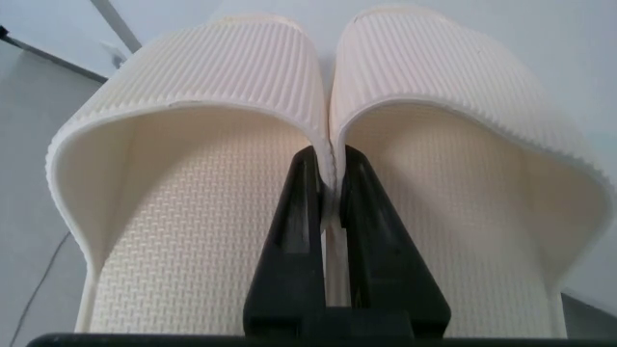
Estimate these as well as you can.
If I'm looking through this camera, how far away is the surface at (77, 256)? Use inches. 36.6 in
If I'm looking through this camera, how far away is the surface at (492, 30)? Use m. 0.258 m
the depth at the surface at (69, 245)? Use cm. 95.6 cm
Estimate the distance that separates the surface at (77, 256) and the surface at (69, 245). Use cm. 5.7 cm
